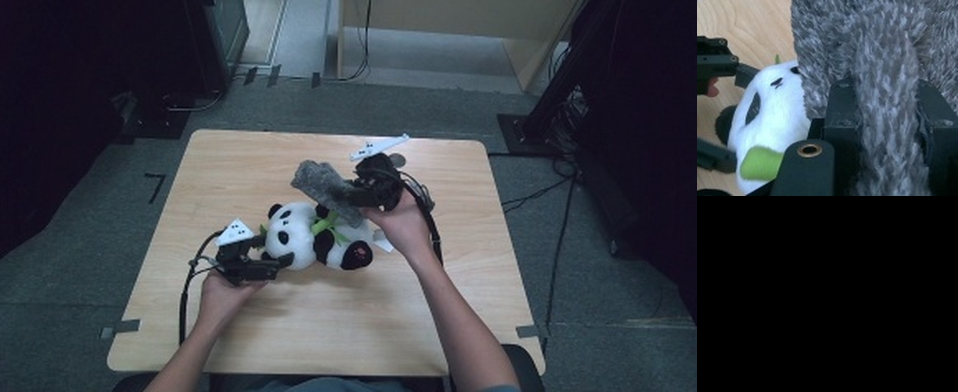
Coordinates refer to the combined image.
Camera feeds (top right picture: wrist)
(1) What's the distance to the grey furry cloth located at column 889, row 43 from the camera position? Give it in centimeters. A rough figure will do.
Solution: Approx. 8 centimeters.
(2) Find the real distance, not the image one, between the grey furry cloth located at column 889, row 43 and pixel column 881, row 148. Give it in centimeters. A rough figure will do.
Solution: Approx. 3 centimeters.
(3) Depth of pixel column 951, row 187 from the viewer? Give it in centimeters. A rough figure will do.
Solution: Approx. 7 centimeters.
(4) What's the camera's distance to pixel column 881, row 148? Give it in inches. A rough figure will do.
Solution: Approx. 3 inches.
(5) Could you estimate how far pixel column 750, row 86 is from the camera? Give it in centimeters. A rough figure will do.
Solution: Approx. 24 centimeters.
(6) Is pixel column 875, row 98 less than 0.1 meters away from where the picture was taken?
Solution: Yes.
